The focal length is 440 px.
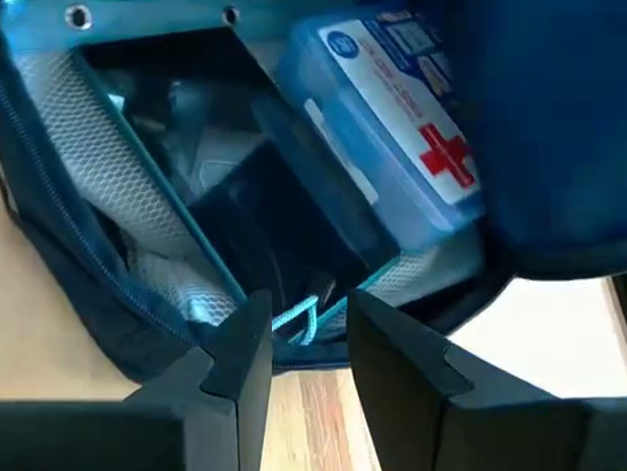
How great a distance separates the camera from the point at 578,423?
39mm

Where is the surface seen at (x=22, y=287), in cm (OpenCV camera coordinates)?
(-14.9, 2.7, 20.7)

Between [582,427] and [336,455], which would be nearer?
[582,427]

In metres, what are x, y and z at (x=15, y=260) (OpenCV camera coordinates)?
(-0.153, 0.013, 0.209)

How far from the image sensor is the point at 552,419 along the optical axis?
0.136 ft

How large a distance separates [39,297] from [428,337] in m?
0.208

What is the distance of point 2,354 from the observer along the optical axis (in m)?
0.196

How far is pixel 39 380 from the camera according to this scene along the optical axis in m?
0.201

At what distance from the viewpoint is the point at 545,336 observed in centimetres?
42.1

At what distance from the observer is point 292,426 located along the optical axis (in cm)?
26.6

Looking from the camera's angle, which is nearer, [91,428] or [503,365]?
[91,428]

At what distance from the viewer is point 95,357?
217 mm

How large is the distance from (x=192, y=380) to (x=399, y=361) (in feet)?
0.113

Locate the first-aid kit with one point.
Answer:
(387, 120)

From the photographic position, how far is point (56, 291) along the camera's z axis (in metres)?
0.215

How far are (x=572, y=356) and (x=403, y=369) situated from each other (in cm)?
43.9

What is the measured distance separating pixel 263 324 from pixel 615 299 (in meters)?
0.537

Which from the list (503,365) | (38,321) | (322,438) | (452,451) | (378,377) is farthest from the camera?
(503,365)
